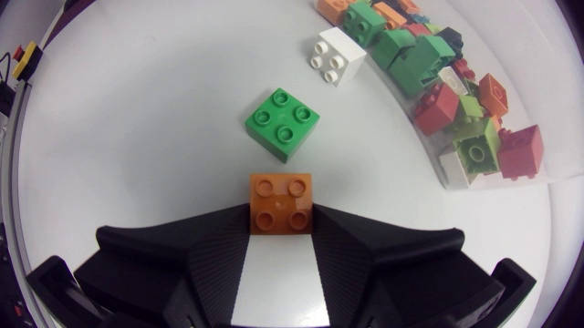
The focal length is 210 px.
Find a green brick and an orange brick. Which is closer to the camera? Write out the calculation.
Green brick: pixel (284, 123), depth ~ 11.6 cm
Orange brick: pixel (280, 204), depth ~ 9.4 cm
Comparison: 9.4 < 11.6
Answer: orange brick
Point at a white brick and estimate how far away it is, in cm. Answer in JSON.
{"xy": [337, 55], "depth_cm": 12.4}
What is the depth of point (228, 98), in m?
0.140
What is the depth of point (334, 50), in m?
0.123
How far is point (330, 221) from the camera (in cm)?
6.9
